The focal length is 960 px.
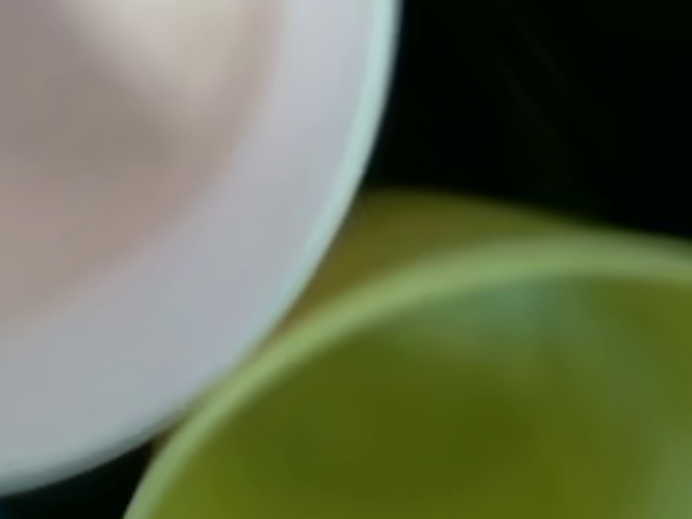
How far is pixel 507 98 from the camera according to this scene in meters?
0.165

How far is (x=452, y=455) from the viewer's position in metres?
0.174

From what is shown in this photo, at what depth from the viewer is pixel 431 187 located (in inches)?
6.56

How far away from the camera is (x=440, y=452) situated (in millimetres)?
174

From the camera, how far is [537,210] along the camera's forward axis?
0.169 meters
